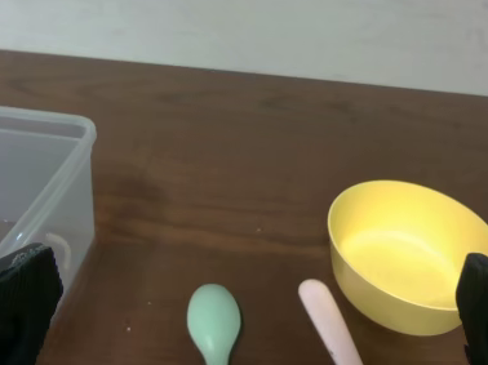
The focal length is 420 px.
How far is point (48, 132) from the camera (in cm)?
28.8
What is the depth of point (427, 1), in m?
0.54
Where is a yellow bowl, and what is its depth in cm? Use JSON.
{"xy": [406, 234], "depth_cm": 34.5}
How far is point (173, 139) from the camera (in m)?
0.45
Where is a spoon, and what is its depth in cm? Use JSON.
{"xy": [213, 315], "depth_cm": 26.4}
